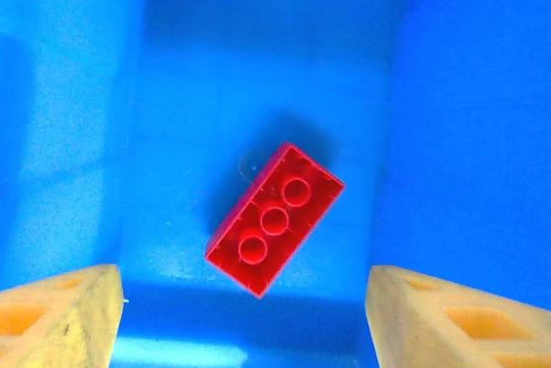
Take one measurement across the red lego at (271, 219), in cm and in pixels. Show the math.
Real size ~ 6.6 cm
Opposite edges: (229, 276), (315, 162)
Apparent size = sqrt((315 - 229)**2 + (276 - 162)**2) = 143 px
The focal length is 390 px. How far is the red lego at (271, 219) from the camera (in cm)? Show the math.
Depth = focal length * real size / apparent size = 390 * 6.6 / 143 = 18.0 cm
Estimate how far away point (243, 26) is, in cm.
18.8
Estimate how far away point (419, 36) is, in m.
0.17
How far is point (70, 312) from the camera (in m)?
0.07
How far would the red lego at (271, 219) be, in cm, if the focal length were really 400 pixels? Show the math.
Depth = focal length * real size / apparent size = 400 * 6.6 / 143 = 18.5 cm
